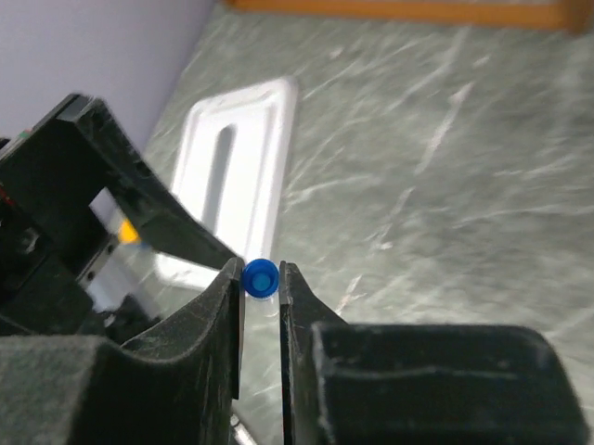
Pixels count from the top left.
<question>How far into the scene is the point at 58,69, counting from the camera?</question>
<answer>60 centimeters</answer>
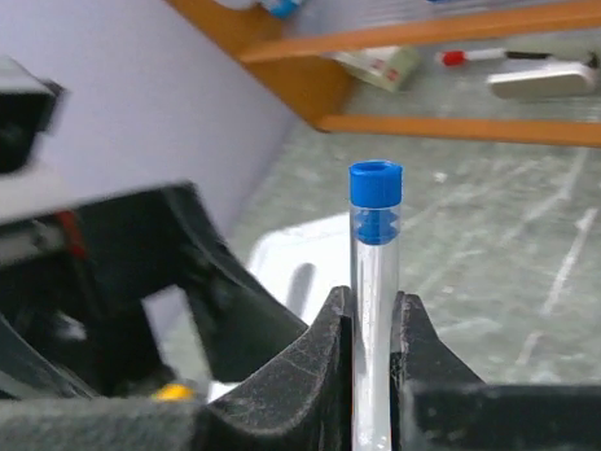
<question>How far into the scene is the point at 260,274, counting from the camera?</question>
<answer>71 centimeters</answer>
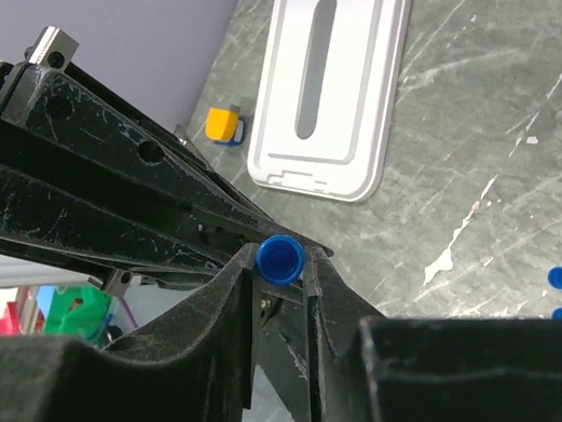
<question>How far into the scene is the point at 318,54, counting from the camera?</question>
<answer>54 centimeters</answer>
